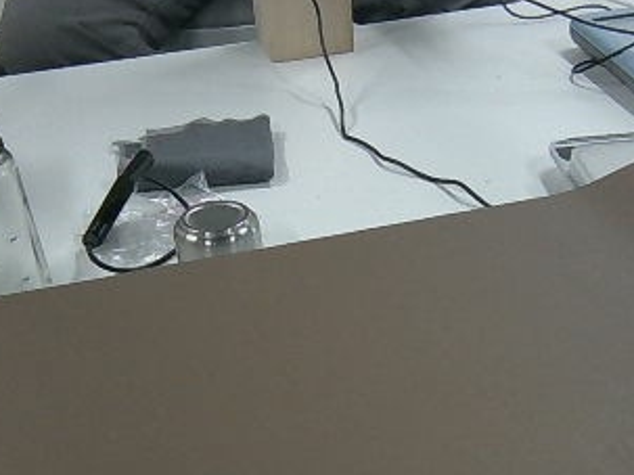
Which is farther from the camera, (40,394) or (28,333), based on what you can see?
(28,333)

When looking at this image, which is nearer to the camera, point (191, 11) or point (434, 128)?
point (434, 128)

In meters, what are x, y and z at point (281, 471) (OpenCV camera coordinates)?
(-0.013, 0.084, 0.345)

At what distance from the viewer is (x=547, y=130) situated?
85.7 centimetres

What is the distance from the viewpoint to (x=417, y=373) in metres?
0.389

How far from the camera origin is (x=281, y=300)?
1.470 feet

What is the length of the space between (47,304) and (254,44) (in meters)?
0.718

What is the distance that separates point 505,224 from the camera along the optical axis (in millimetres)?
492

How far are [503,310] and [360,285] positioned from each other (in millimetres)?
69

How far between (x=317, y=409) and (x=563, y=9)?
0.887 m

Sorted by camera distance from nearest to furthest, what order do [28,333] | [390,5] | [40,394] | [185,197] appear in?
1. [40,394]
2. [28,333]
3. [185,197]
4. [390,5]

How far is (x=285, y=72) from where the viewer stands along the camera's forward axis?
3.441ft

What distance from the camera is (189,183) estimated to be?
78.0 centimetres

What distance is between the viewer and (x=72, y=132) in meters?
0.942

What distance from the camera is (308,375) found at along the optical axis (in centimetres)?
39.4

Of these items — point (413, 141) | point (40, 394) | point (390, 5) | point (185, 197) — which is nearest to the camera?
point (40, 394)

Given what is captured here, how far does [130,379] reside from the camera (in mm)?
404

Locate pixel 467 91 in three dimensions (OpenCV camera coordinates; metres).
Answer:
(0.146, -0.141, 0.959)

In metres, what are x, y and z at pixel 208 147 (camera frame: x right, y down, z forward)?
(-0.090, -0.074, 0.832)

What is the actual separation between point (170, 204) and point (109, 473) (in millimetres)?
427

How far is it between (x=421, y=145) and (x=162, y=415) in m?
0.518

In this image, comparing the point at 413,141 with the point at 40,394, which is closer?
the point at 40,394

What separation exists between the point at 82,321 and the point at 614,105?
61.0cm
